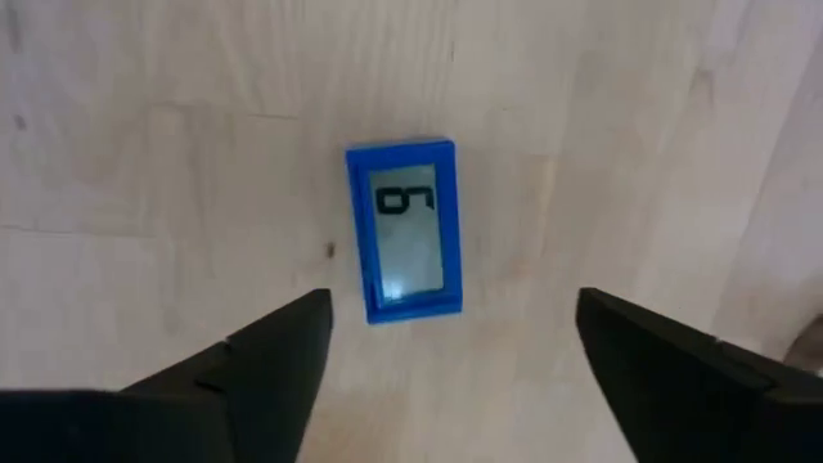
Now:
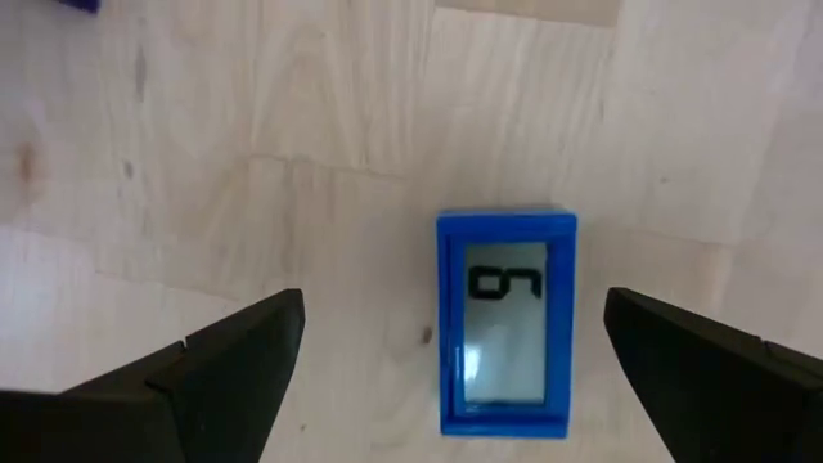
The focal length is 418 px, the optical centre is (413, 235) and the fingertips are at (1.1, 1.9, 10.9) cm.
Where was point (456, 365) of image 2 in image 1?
[374, 269]
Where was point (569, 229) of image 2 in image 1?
[449, 153]
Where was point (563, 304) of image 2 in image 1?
[451, 211]
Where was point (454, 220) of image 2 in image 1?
[361, 152]
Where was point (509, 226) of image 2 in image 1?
[405, 154]
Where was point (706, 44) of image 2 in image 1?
out of view
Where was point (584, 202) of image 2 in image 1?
[448, 129]
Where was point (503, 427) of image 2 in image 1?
[415, 311]
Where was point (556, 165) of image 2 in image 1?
[421, 99]
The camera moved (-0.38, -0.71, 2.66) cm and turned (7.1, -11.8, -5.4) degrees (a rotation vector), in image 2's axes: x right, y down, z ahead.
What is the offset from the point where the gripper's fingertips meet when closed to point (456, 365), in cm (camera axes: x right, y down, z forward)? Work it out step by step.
Same point in image 1: (374, 269)
Lens distortion: small
With the camera's turn undone = (374, 269) rotated by (-7.1, 11.8, 5.4) degrees = (455, 322)
Shift in y = 322 - 365 = -43 px
Pixels from centre = 322 - 235 = 87 px
Depth = (focal length × move down - pixels from centre × move ahead) / shift = (418 × (-0.71) - 87 × 2.66) / (-43) = (-296.78 - 231.42) / (-43) = -528.2 / (-43) = 12.3 cm
Right of the camera = (x - centre x) × depth / focal length = (456 - 413) × 12.3 / 418 = 1.3 cm
Down from the camera = (y - centre y) × depth / focal length = (365 - 235) × 12.3 / 418 = 3.8 cm
Offset = (right, down, depth) - fingertips = (1.3, 3.8, 12.3) - (1.1, 1.9, 10.9) = (0.2, 1.9, 1.4) cm
Between the fingers? no
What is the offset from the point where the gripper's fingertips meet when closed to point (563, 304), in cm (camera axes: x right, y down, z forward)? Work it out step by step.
Same point in image 1: (451, 211)
Lens distortion: small
With the camera's turn undone = (451, 211) rotated by (-7.1, 11.8, 5.4) degrees = (541, 271)
Shift in y = 271 - 304 = -33 px
Pixels from centre = 271 - 235 = 36 px
Depth = (focal length × move down - pixels from centre × move ahead) / shift = (418 × (-0.71) - 36 × 2.66) / (-33) = (-296.78 - 95.76) / (-33) = -392.54 / (-33) = 11.9 cm
Right of the camera = (x - centre x) × depth / focal length = (563 - 413) × 11.9 / 418 = 4.3 cm
Down from the camera = (y - centre y) × depth / focal length = (304 - 235) × 11.9 / 418 = 2.0 cm
Offset = (right, down, depth) - fingertips = (4.3, 2.0, 11.9) - (1.1, 1.9, 10.9) = (3.2, 0.1, 1.0) cm
Between the fingers? maybe
